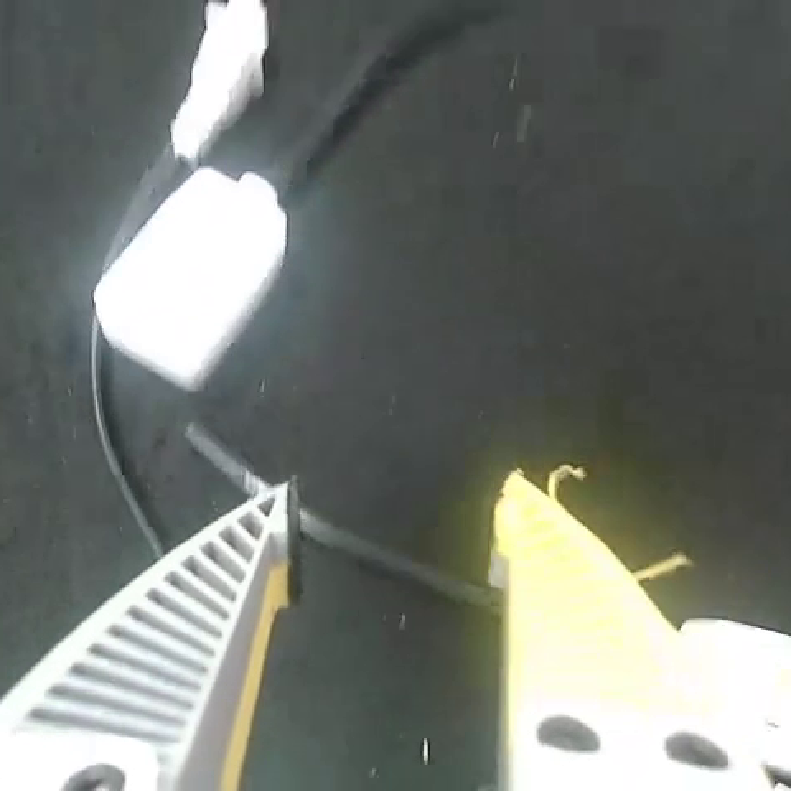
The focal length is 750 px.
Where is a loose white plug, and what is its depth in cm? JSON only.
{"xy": [223, 74], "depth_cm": 21.1}
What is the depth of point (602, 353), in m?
0.217
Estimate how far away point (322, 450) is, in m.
0.197
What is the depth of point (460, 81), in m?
0.241
